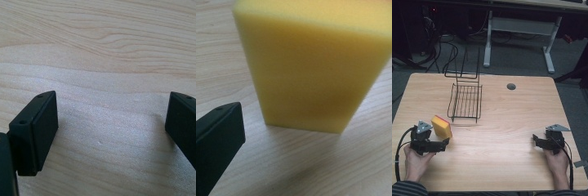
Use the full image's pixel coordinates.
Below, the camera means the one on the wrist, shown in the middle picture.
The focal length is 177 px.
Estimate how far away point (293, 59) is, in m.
0.087
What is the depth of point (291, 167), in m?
0.143
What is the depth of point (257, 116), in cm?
16.2
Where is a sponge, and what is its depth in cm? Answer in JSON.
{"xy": [319, 64], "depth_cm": 8.8}
